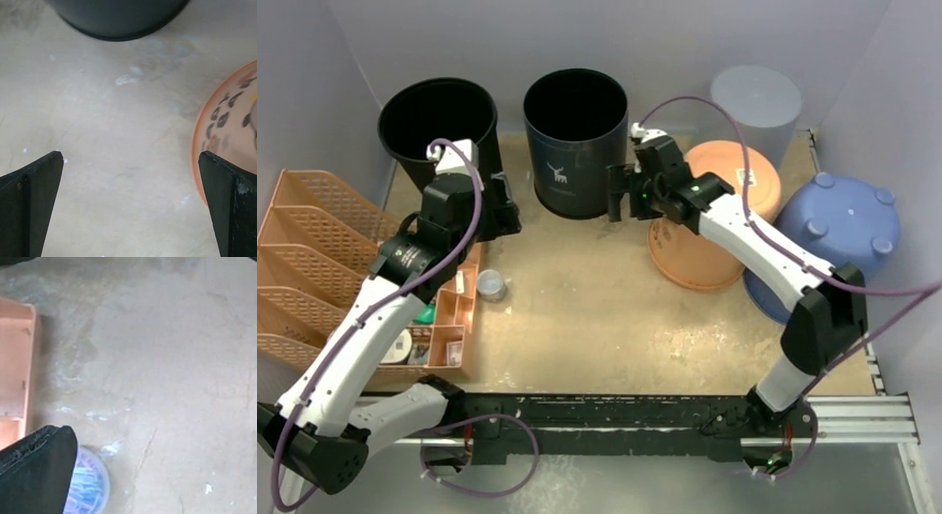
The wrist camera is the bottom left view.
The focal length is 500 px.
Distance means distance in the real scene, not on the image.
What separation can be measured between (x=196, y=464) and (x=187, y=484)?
0.057ft

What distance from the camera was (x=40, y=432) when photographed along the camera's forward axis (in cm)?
14.2

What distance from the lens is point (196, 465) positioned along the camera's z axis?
41.1 cm

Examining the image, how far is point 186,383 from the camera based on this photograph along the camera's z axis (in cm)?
42.0

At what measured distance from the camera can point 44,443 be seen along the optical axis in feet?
0.425

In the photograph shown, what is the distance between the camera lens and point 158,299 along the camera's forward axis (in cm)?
42.9

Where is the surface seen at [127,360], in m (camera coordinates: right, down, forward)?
(0.001, -0.021, 0.421)

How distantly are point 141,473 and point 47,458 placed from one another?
0.284m

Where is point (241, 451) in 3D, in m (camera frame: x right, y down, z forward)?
(0.094, 0.055, 0.413)

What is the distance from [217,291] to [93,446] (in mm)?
167

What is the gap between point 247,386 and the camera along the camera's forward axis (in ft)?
1.380

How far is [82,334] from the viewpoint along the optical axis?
0.423m

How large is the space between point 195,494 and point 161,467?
0.035 meters

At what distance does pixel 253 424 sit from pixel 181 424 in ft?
0.202

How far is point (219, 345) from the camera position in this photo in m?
0.425

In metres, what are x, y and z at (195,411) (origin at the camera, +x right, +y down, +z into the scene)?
(0.057, 0.022, 0.417)

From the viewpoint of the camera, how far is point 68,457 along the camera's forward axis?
148 mm

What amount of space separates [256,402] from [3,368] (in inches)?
8.03
